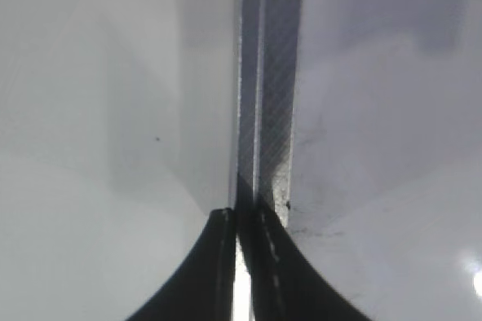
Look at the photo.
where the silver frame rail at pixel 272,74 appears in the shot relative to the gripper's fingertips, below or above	above
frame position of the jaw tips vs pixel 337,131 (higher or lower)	lower
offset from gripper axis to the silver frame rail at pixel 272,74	0.7 centimetres right and 5.2 centimetres up
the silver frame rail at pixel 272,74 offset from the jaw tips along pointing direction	0.9 centimetres
